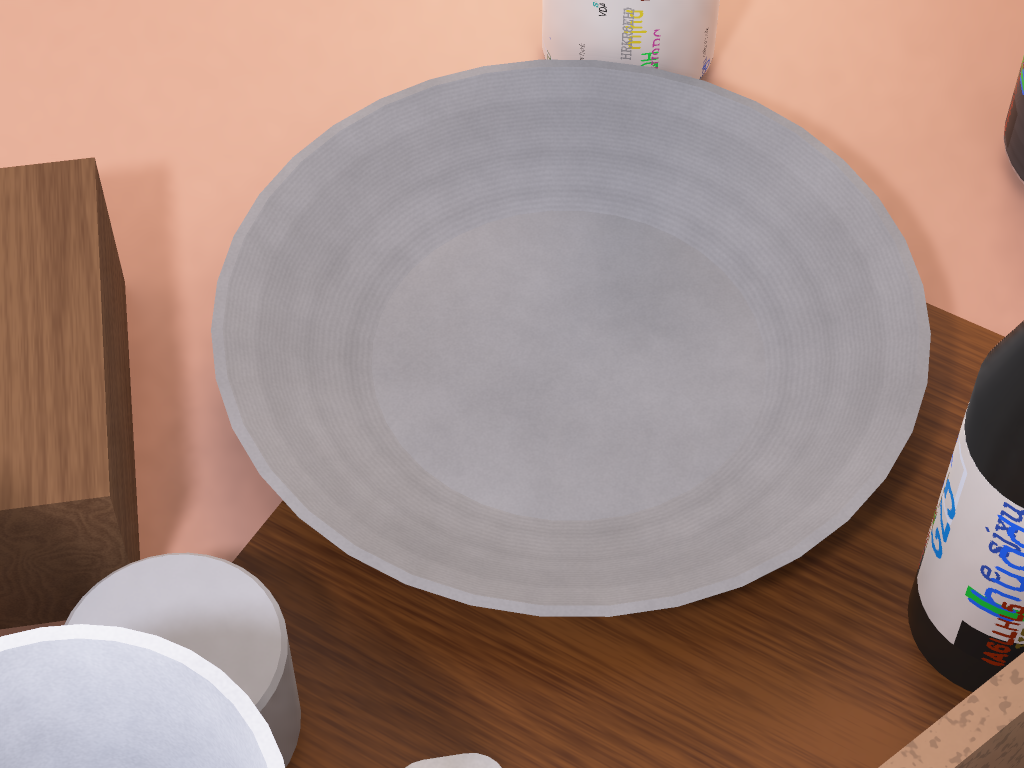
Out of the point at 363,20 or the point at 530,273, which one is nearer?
the point at 530,273

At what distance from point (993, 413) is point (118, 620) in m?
0.197

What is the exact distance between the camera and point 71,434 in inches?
18.02

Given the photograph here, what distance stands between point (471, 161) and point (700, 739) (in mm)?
186

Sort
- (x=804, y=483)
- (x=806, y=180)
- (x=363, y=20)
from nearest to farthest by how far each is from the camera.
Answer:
(x=804, y=483) → (x=806, y=180) → (x=363, y=20)

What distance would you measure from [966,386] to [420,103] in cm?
17.2

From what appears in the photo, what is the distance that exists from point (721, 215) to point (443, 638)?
15.2 cm

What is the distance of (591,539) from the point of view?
490mm

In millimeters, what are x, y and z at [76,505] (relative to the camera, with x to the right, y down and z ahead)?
(-99, 28, 448)

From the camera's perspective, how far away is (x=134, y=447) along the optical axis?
0.517 meters

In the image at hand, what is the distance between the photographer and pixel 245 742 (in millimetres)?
356

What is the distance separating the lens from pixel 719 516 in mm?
491

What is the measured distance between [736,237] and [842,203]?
31 mm

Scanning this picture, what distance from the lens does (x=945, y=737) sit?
15.03 inches

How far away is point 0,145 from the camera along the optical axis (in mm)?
584

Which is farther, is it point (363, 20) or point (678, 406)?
point (363, 20)

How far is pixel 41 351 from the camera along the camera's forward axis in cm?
47.3

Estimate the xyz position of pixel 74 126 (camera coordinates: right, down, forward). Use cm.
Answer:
(-13.1, -7.7, 58.9)

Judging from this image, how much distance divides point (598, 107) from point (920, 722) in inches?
7.94

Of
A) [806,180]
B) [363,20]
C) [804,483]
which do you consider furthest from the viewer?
[363,20]

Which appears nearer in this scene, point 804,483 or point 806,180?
point 804,483

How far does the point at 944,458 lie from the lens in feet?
1.685

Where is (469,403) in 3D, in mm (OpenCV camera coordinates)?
(-11, 5, 519)
